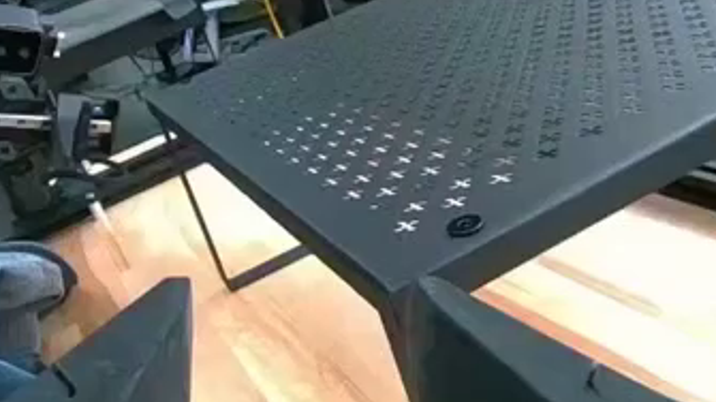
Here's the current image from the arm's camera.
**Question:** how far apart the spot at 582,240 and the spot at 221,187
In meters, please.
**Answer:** 0.365 metres

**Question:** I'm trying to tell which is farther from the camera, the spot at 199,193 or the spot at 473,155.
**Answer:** the spot at 199,193

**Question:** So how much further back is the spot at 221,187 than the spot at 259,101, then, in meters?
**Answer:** 0.344 metres

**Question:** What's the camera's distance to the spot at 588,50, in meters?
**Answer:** 0.280 metres

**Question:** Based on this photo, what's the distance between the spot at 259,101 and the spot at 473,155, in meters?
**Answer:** 0.152 metres

